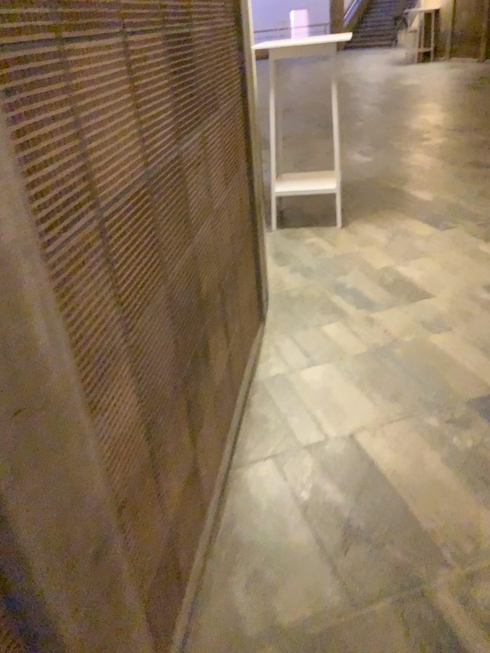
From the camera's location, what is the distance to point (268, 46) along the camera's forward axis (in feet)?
10.8

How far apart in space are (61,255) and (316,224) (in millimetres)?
3364

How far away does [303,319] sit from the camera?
8.96 feet

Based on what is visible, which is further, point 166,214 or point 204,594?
point 204,594

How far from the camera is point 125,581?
3.14 feet

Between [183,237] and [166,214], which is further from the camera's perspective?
[183,237]

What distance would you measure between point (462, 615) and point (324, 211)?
3.25 metres

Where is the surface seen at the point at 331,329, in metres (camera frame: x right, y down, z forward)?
(0.43, 0.05, 2.62)

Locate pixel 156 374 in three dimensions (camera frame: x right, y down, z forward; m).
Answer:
(-0.19, 0.12, 1.18)

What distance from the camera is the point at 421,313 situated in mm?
2691

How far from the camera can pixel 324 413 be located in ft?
6.82

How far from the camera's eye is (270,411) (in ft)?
6.92

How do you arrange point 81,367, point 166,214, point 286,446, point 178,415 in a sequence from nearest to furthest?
point 81,367 < point 166,214 < point 178,415 < point 286,446

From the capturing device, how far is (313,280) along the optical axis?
312 cm

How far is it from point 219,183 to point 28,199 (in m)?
1.25

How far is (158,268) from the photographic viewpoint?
1.20m

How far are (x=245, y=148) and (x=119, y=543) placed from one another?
183cm

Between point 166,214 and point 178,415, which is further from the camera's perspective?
point 178,415

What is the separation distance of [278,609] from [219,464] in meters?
0.53

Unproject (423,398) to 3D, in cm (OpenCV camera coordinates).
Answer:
(70, 31, 211)

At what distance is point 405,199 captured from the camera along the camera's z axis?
4.28 meters

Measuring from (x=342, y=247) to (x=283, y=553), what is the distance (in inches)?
92.6

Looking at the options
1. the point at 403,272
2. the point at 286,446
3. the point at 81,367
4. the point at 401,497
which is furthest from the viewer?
the point at 403,272
